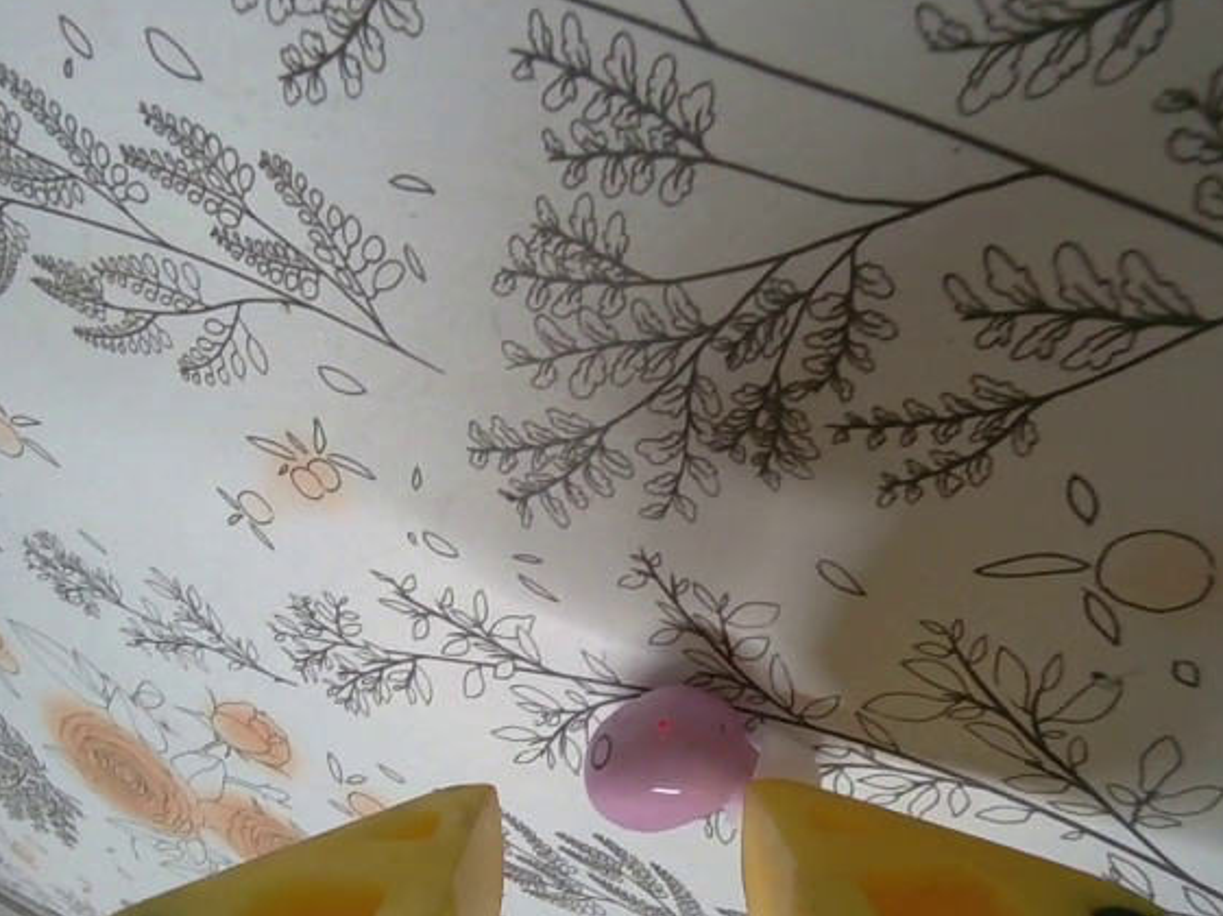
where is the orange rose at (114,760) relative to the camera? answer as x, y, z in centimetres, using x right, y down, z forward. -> (-11.1, 5.9, 18.8)
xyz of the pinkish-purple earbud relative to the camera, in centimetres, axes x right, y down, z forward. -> (0.7, 3.0, 9.7)
